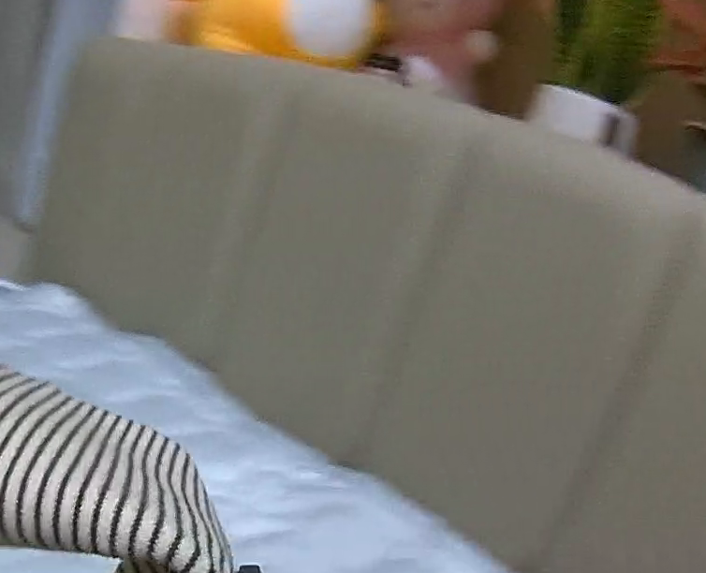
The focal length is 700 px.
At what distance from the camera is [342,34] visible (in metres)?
0.91

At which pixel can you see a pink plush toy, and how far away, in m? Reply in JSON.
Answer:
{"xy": [443, 1], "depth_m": 1.053}

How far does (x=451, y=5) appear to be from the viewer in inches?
41.54

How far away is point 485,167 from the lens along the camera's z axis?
1.875 feet

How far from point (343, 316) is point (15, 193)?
1.18m

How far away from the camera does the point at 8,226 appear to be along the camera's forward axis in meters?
1.47

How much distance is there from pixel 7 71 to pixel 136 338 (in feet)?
3.41

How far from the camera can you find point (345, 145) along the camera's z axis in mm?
635

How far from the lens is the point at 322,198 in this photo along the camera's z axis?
645 millimetres

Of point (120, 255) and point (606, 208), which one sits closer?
point (606, 208)

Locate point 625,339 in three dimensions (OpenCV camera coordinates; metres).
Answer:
(0.211, 0.033, 0.509)

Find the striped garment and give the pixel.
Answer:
[59,469]

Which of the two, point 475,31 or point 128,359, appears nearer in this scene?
point 128,359

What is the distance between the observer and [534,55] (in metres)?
1.08

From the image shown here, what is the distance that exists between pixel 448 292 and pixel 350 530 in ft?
0.69

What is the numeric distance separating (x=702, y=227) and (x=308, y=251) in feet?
1.15

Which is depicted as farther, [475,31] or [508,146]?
[475,31]

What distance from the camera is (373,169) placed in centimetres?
62.2

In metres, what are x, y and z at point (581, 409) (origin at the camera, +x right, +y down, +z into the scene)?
(0.181, 0.089, 0.523)
